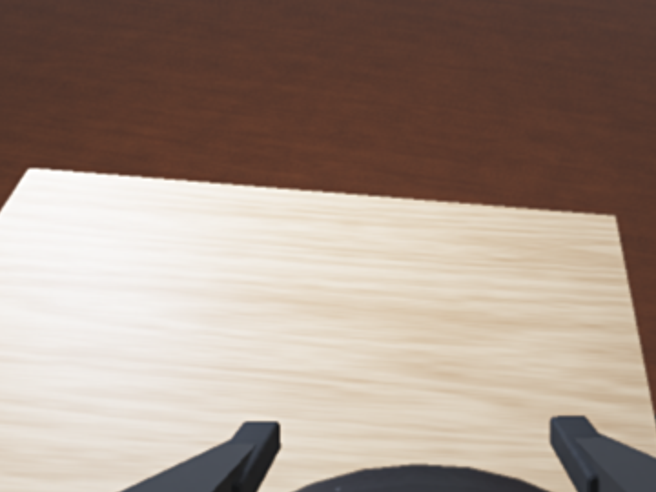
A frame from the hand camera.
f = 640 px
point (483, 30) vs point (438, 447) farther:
point (483, 30)
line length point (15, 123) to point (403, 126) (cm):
82
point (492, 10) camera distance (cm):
181
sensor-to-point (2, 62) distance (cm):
167
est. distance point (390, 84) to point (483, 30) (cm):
37
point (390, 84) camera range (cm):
157
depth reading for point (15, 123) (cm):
151
